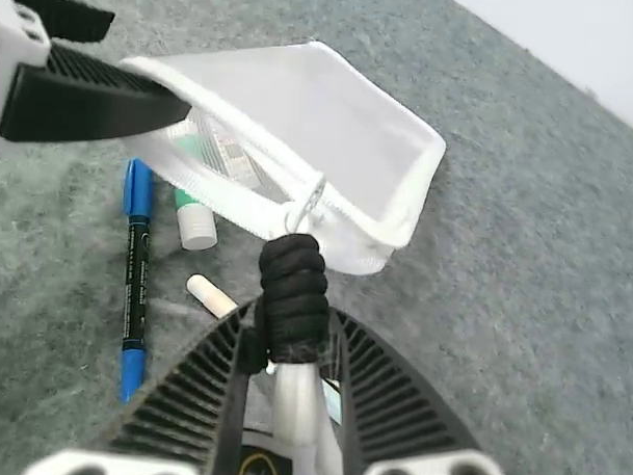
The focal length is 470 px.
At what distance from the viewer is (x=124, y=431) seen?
0.083 meters

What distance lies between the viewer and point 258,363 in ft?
0.389

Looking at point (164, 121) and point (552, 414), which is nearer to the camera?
point (164, 121)

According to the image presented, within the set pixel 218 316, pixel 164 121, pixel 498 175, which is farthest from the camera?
pixel 498 175

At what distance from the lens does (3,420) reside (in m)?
0.225

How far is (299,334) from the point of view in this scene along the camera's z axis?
123mm

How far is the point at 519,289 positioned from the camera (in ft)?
1.003

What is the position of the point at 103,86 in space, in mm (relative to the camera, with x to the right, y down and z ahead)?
(-60, -43, 135)

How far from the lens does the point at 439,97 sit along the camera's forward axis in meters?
0.398

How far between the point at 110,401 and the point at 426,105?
0.312m

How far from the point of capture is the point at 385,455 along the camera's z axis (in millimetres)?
81

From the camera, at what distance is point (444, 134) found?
1.213 feet

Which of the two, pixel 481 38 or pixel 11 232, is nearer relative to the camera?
pixel 11 232

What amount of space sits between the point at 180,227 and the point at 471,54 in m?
0.325

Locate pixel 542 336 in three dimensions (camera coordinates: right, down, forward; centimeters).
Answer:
(14.2, 6.2, 29.3)

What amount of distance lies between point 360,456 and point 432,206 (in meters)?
0.265

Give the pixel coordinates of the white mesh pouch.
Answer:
(328,124)

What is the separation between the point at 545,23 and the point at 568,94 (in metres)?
0.071
